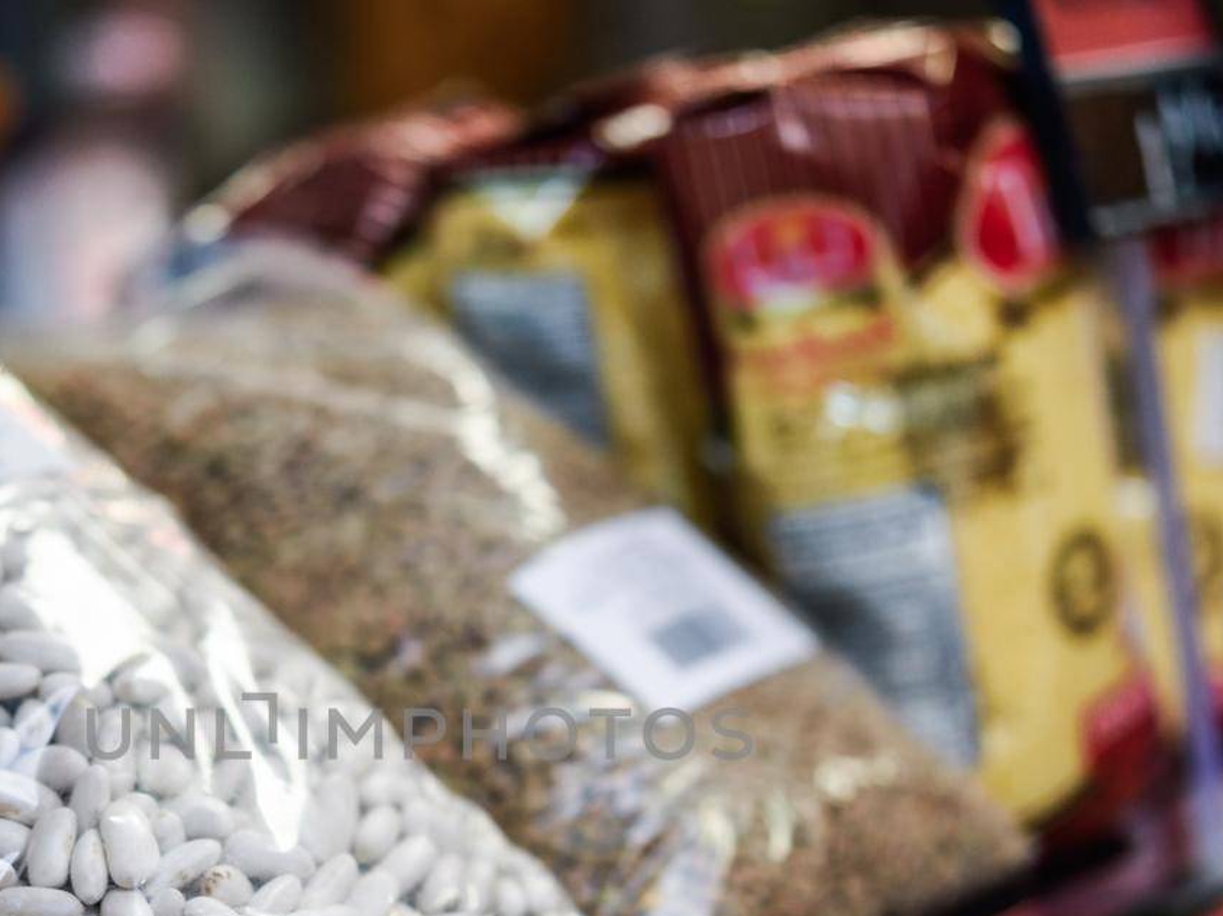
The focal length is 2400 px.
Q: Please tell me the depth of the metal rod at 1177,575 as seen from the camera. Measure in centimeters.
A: 50.1 centimeters
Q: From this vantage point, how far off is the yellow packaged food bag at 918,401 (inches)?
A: 20.0 inches
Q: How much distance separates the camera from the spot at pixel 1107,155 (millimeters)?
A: 481 millimeters
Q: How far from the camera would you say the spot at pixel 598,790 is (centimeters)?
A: 43.4 centimeters
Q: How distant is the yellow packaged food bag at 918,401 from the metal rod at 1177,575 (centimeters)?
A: 6.5 centimeters
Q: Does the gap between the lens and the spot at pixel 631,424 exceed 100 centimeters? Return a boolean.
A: False
